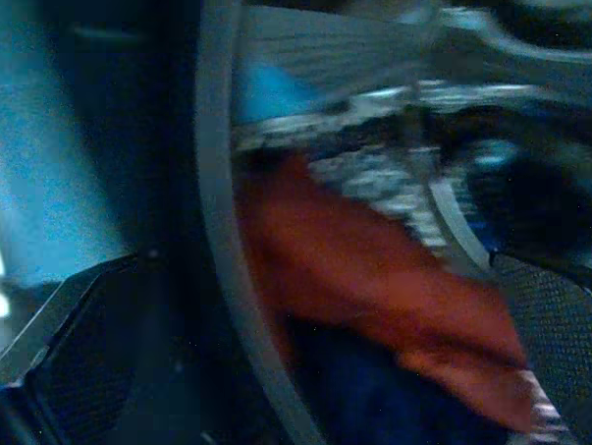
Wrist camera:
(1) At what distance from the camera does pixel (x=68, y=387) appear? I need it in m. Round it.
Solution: 0.06 m
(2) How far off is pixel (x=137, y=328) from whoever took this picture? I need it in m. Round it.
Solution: 0.09 m
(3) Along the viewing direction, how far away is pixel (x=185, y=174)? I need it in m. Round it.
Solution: 0.15 m
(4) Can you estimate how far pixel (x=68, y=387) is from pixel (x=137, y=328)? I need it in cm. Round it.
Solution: 3 cm
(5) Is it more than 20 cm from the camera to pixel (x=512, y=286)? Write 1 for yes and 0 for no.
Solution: 0
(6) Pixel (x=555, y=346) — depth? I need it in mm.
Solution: 83 mm
